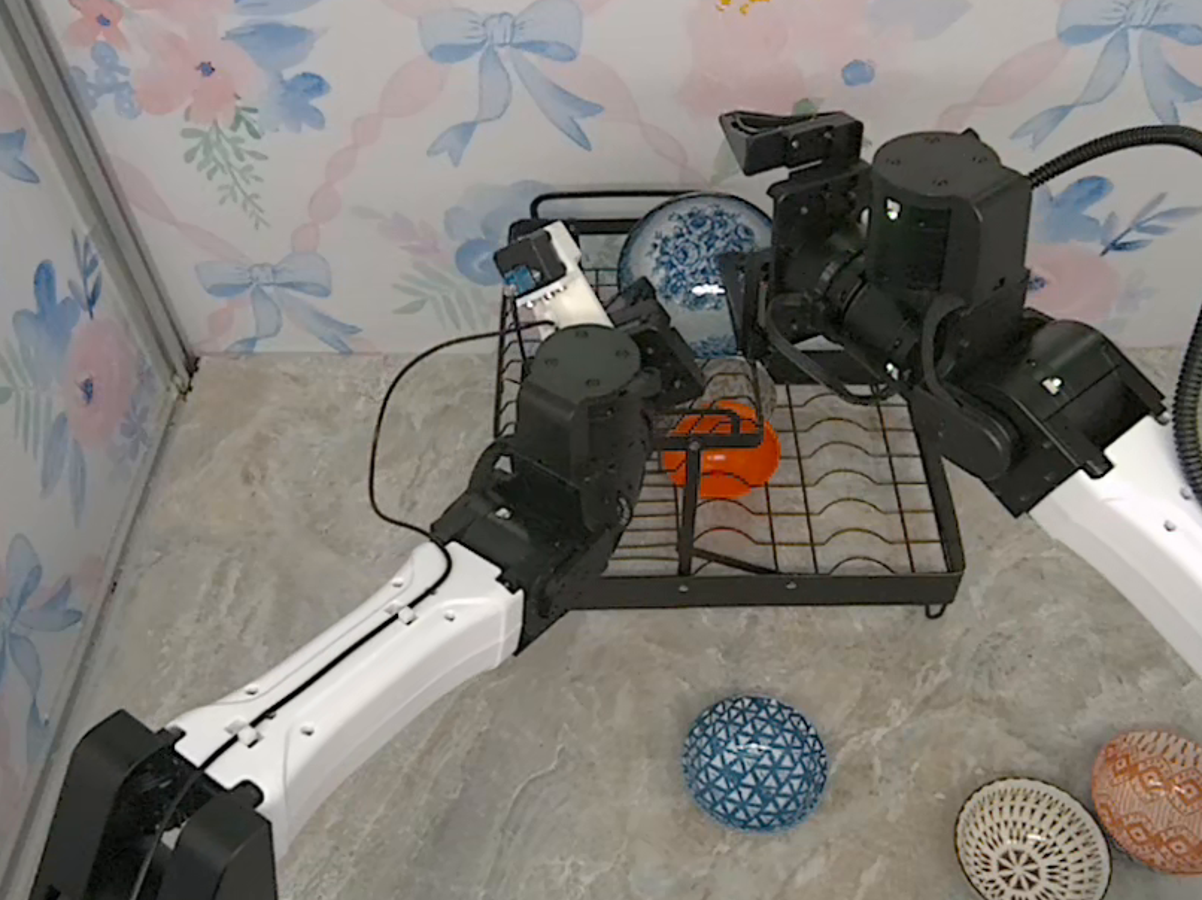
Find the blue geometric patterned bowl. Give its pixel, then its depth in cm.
(758, 765), 92.2 cm
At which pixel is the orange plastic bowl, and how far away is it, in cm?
(727, 473), 108.4 cm
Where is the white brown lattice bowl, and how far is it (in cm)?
(1037, 853), 87.2 cm
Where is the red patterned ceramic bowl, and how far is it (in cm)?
(1165, 802), 90.2 cm
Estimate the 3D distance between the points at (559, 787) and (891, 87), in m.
0.686
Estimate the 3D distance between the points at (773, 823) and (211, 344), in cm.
81.6
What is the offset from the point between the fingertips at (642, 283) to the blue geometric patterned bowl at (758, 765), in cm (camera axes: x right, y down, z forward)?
9.6, 37.4, 14.2
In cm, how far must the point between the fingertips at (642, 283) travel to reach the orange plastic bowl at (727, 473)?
34.1
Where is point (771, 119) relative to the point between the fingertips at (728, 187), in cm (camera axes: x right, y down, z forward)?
2.1, -2.4, -5.3
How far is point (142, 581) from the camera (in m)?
1.049
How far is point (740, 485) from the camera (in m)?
1.091
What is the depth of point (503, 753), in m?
0.942
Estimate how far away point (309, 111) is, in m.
1.026
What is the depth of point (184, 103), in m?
1.020
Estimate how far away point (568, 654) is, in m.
1.003
